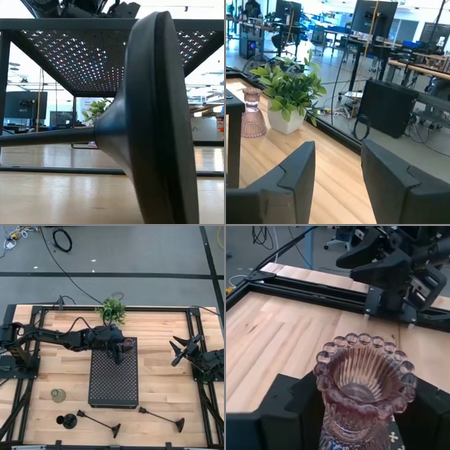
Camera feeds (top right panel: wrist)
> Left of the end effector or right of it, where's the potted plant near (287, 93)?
left
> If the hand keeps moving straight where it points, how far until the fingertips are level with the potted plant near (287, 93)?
30 centimetres
